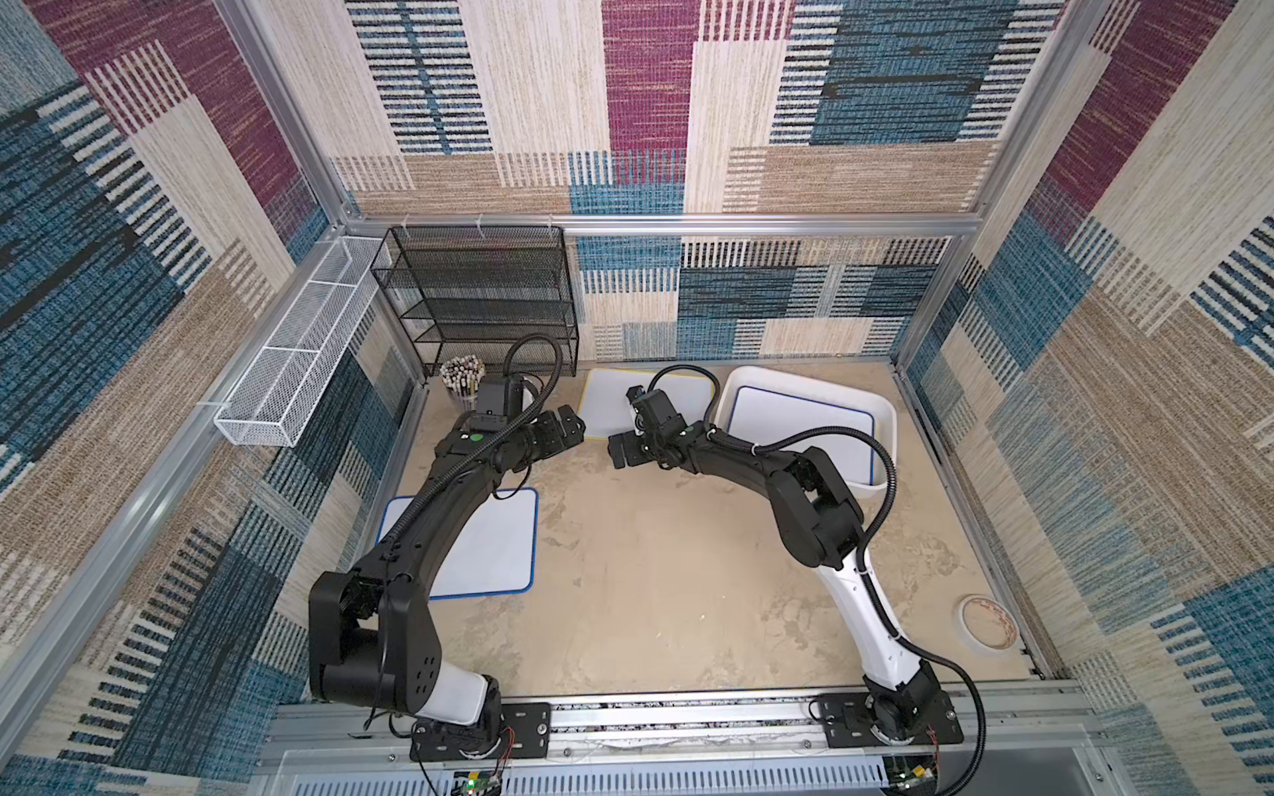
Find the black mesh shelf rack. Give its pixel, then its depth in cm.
(499, 294), 110.8 cm
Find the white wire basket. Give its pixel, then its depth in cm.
(273, 402), 71.4 cm
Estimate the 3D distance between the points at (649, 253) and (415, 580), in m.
0.794
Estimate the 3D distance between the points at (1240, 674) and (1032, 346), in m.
0.501
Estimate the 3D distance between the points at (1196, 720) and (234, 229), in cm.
141.5
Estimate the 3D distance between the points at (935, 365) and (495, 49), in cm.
106.5
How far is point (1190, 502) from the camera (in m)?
0.612
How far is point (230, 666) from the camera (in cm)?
69.6
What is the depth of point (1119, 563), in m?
0.706
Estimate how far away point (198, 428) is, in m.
0.619
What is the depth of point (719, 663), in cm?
81.0
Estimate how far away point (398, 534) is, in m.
0.487
